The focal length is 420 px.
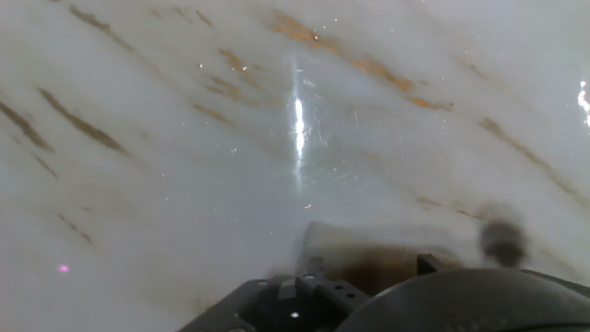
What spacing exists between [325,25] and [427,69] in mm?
72

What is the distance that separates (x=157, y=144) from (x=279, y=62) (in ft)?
0.314

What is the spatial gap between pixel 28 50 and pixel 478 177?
30.6 centimetres

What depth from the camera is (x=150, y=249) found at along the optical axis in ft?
0.889

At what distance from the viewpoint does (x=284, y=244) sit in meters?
0.267

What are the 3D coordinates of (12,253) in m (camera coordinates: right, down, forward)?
(-0.184, 0.057, 0.275)

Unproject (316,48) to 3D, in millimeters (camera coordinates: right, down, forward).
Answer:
(14, -76, 273)

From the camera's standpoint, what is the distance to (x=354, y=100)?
27.0 cm

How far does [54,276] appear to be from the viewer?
0.273 m

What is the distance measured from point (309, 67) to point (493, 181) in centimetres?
13.8

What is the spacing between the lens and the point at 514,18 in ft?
0.880

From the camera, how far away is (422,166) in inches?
10.44

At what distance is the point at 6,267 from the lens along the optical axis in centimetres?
27.5

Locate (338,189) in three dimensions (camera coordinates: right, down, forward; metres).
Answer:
(0.028, 0.015, 0.267)

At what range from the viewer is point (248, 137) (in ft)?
0.890

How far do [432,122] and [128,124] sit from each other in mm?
197

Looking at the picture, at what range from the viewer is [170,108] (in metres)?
0.275

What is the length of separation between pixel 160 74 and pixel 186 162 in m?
0.060
